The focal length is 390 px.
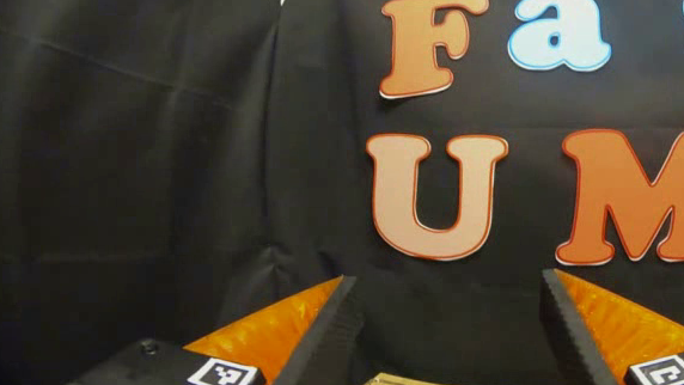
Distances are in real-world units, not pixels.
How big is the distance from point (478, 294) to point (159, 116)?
776 millimetres

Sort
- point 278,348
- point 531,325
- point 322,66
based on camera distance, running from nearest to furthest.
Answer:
point 278,348 < point 531,325 < point 322,66

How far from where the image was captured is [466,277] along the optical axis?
79.3cm

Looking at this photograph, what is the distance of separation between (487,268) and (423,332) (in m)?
0.256

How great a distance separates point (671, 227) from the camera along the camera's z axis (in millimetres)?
537

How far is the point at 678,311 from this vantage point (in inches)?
21.14

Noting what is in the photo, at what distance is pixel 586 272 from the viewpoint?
0.652 m

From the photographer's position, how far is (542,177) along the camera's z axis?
677 mm

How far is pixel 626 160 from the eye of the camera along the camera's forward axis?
22.67 inches

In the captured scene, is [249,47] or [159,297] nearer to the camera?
[159,297]

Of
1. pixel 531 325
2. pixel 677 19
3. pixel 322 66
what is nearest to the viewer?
pixel 677 19

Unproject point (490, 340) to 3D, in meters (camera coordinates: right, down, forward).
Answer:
(0.304, 0.404, 0.777)

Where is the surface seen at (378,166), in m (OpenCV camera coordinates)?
(0.083, -0.066, 0.867)

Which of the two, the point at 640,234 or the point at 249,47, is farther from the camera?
the point at 249,47

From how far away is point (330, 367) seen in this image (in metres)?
0.120

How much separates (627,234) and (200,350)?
0.764m

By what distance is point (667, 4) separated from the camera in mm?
463

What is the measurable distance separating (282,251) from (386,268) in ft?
0.896

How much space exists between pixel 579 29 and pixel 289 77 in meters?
0.711

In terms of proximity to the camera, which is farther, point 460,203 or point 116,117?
point 460,203

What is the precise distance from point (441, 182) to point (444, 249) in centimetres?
16.9

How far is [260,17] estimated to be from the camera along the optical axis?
902mm

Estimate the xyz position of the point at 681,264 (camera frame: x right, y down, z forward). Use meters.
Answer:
(0.635, 0.221, 0.532)
